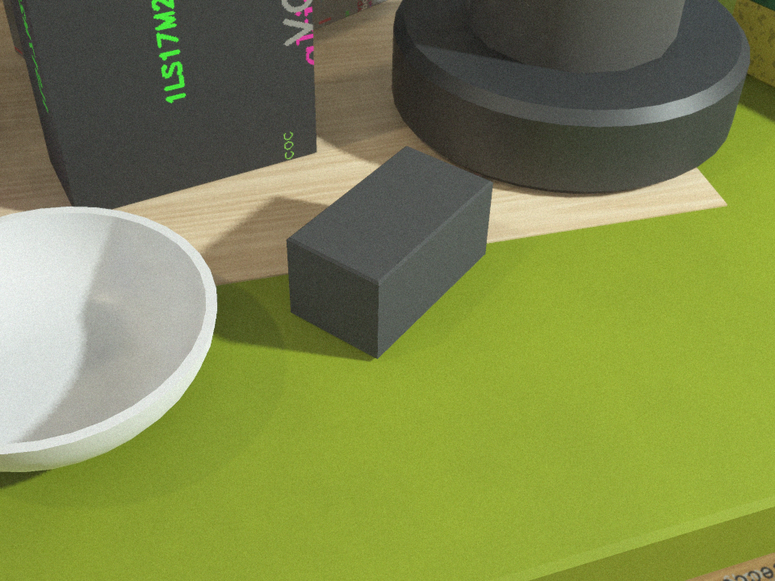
depth of pixel (x=702, y=570)
Report lengths in centimetres. Answer in a sentence.
Pixel (x=702, y=570) is at a depth of 28.0 centimetres.
Given pixel (x=124, y=185) and the box seen at (x=388, y=249), return the one farther from the camera. Answer in a sentence.
Of the two, pixel (x=124, y=185) and the box seen at (x=388, y=249), the farther is pixel (x=124, y=185).
Where along the depth axis is pixel (x=450, y=562), counting from the camera (centimetres)? Answer in a sentence.
The camera's distance to pixel (x=450, y=562) comes out to 25.2 centimetres.
